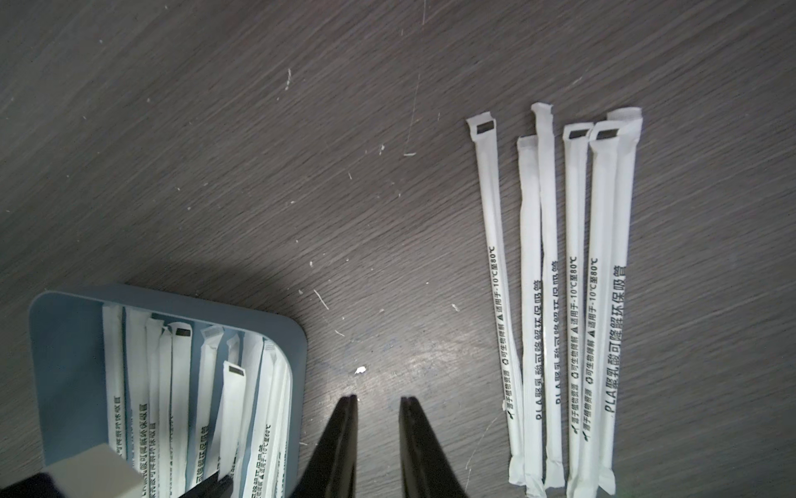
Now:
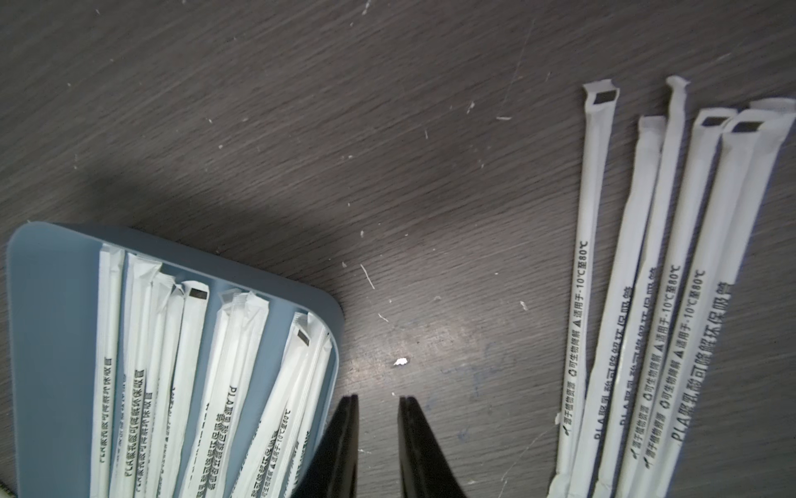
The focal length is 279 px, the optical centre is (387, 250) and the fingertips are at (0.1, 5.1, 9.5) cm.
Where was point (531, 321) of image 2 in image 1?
[464, 320]
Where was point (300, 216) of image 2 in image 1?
[259, 256]
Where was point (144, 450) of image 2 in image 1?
[153, 475]
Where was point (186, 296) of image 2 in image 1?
[173, 335]
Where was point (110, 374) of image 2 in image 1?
[120, 411]
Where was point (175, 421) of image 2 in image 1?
[177, 446]
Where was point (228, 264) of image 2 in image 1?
[205, 304]
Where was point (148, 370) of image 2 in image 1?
[149, 403]
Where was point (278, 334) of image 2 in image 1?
[253, 358]
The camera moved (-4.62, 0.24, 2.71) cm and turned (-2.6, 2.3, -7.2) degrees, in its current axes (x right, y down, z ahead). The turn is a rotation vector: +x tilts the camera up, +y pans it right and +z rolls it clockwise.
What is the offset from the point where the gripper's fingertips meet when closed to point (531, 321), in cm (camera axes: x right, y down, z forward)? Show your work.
Same point in image 1: (464, 320)
Lens distortion: small
Without the rotation = (464, 320) rotated by (2.6, -2.3, 7.2) degrees = (443, 314)
Parallax in x = 443 − 531 = -88 px
Pixels from centre = 443 − 387 = 56 px
Depth = (focal length × move right − pixels from centre × move ahead) ÷ parallax = (279 × (-4.62) − 56 × 2.71) ÷ (-88) = (-1288.98 − 151.76) ÷ (-88) = -1440.74 ÷ (-88) = 16.4 cm
Right of the camera ≈ 8.5 cm
Down from the camera ≈ 3.9 cm
From the fingertips = (right, down, depth) − fingertips = (8.5, 3.9, 16.4) − (0.1, 5.1, 9.5) = (8.4, -1.2, 6.9) cm
Would closing now pinch that exact spot? no
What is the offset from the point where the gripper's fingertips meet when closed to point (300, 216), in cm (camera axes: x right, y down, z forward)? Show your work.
Same point in image 1: (259, 256)
Lens distortion: small
Without the rotation = (259, 256) rotated by (2.6, -2.3, 7.2) degrees = (246, 226)
Parallax in x = 246 − 300 = -54 px
Pixels from centre = 246 − 387 = -141 px
Depth = (focal length × move right − pixels from centre × move ahead) ÷ parallax = (279 × (-4.62) − (-141) × 2.71) ÷ (-54) = (-1288.98 − (-382.11)) ÷ (-54) = -906.87 ÷ (-54) = 16.8 cm
Right of the camera ≈ -5.2 cm
Down from the camera ≈ -1.9 cm
From the fingertips = (right, down, depth) − fingertips = (-5.2, -1.9, 16.8) − (0.1, 5.1, 9.5) = (-5.3, -7.0, 7.3) cm
Would closing now pinch that exact spot? no
